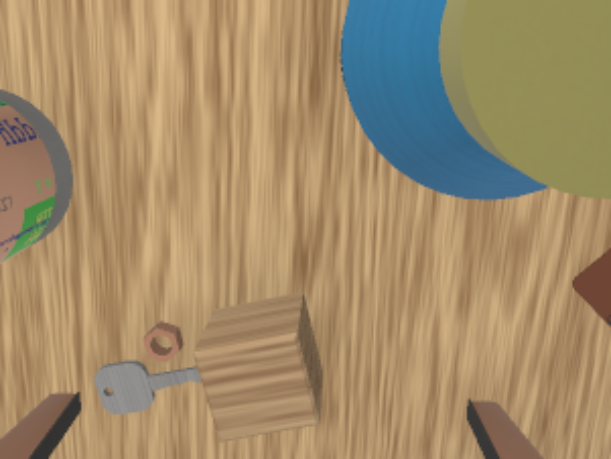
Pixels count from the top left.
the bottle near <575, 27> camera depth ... 6 cm.
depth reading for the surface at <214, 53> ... 22 cm.
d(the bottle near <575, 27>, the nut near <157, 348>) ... 21 cm.
